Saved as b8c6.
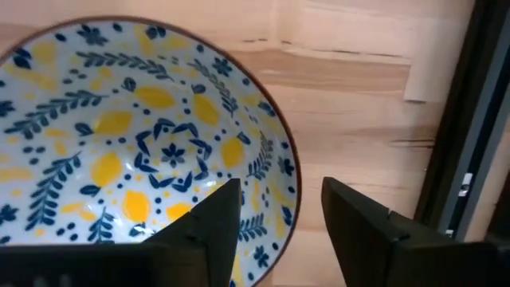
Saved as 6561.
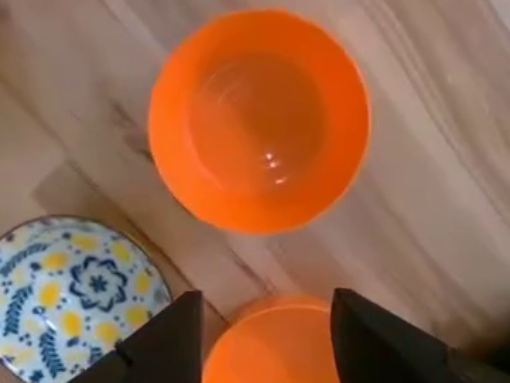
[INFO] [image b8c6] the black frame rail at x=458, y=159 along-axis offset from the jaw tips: 1.6 inches
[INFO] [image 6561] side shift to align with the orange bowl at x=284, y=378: 1.1 inches right
